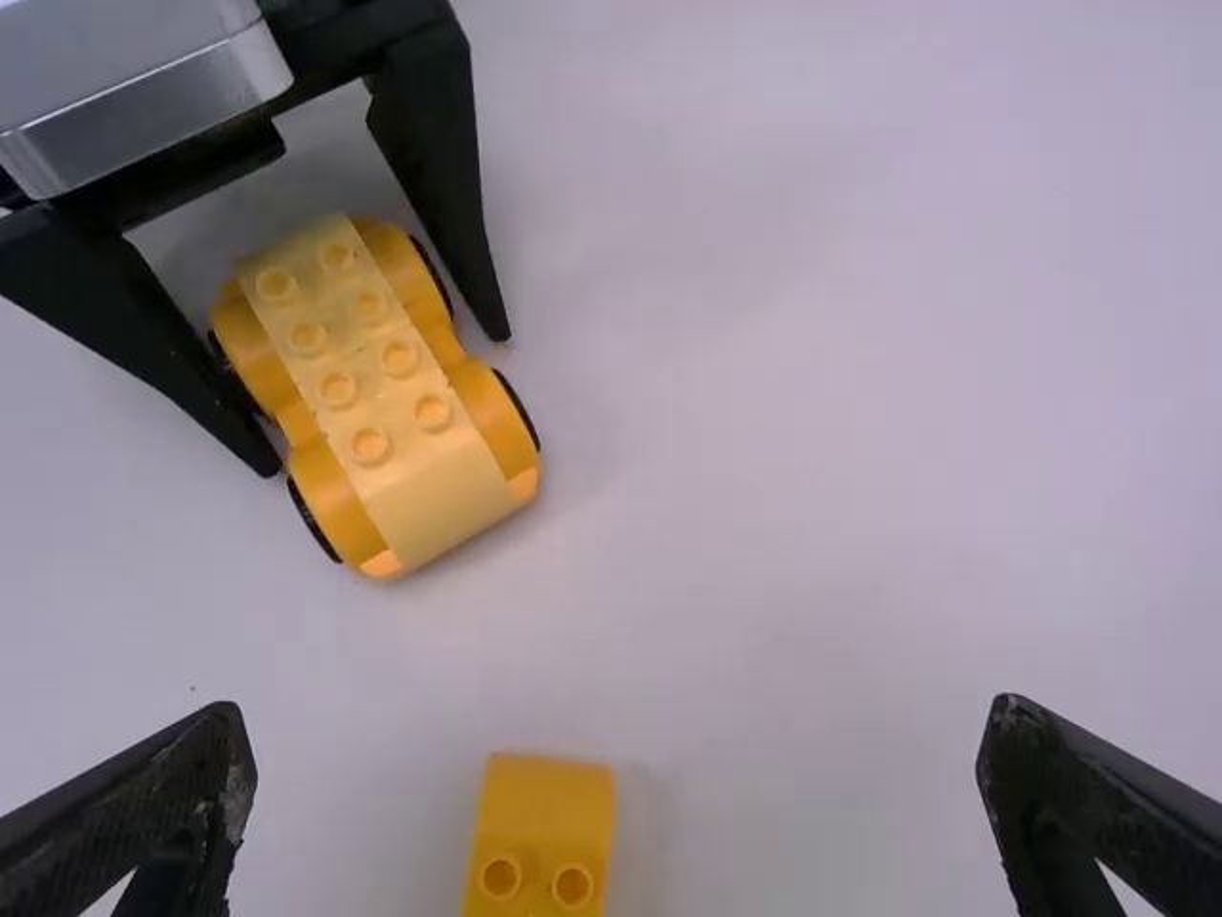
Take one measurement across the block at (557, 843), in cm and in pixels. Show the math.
True size ≈ 3.1 cm
Opposite edges: (474, 832), (612, 851)
Apparent size = √((612 - 474)² + (851 - 832)²) = 139 px
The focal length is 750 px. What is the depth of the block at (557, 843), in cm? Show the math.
Depth = focal length · true size / apparent size = 750 · 3.1 / 139 = 16.7 cm
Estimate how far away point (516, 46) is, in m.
0.261
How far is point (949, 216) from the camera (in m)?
0.256
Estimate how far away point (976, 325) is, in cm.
24.3
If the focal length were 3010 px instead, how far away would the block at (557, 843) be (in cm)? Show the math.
Depth = focal length · true size / apparent size = 3010 · 3.1 / 139 = 67.1 cm
